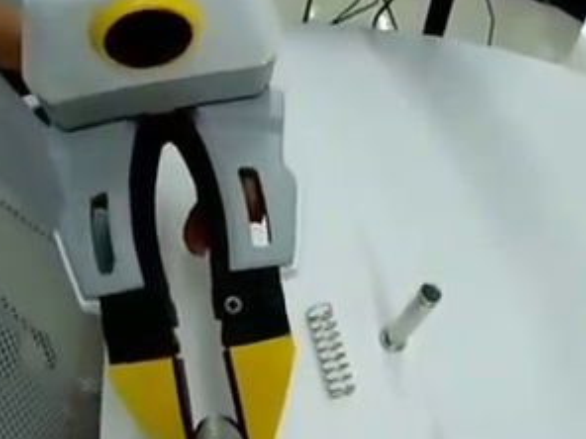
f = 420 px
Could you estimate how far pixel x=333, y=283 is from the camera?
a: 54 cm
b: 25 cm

b

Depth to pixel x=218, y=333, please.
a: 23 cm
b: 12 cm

a

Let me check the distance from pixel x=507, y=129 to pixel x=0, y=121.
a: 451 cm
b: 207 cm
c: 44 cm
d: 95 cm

c

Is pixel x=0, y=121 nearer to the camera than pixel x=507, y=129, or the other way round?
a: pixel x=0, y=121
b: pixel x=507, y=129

a

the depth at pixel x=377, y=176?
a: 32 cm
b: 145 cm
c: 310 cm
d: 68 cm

a

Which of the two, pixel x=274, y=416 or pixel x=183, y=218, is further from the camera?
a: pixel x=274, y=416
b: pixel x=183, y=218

b

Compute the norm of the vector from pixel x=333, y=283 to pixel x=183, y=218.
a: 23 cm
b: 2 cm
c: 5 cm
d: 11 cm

d

